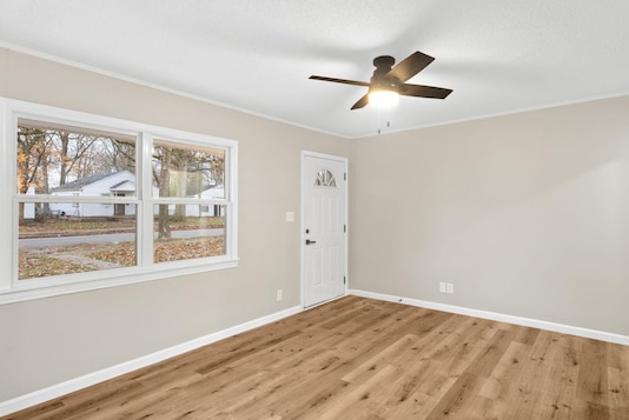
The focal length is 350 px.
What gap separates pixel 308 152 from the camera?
478 centimetres

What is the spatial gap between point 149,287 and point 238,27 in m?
2.35

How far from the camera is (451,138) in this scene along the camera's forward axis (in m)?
4.44

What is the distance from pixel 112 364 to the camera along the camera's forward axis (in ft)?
9.79

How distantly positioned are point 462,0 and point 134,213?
302 cm

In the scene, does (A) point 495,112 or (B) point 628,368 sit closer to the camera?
(B) point 628,368

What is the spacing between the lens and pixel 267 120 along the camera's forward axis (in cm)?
426

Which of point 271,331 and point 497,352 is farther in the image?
point 271,331

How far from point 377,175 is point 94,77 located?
143 inches

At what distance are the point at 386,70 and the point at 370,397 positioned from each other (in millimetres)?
2410

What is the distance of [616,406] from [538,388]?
0.47 metres

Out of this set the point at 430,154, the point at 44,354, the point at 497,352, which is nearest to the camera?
the point at 44,354

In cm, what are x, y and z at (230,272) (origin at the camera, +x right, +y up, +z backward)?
(-92, -69, -387)

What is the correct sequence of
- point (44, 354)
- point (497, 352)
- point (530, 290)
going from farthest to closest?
point (530, 290) → point (497, 352) → point (44, 354)

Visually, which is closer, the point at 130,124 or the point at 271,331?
the point at 130,124

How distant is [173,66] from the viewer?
2836 millimetres

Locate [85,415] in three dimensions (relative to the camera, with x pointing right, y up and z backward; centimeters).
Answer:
(-155, -140, -244)

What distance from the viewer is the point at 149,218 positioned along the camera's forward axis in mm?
3259

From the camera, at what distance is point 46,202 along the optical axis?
2.73 m

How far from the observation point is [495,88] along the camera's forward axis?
3211mm

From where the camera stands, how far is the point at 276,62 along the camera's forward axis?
2713mm

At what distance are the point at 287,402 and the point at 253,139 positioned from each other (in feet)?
9.12

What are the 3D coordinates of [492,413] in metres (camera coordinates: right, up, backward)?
(1.22, -1.38, -2.30)
